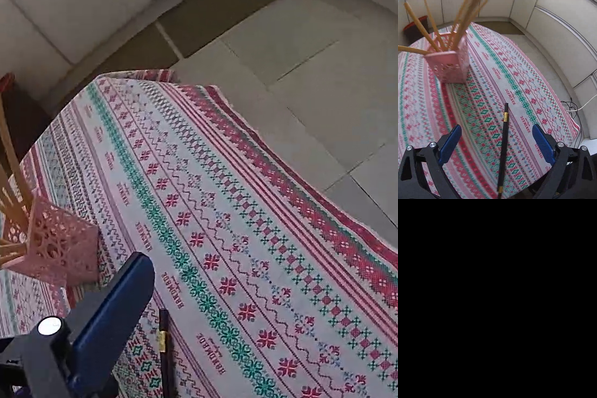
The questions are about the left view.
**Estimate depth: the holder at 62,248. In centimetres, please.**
33.3 cm

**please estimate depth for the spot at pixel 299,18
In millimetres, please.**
754 mm

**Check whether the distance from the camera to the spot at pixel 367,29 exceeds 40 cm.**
yep

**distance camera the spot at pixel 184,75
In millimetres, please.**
886 mm

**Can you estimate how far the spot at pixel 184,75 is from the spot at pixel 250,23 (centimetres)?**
24.0 cm

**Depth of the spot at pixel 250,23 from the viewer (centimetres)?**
84.6 cm

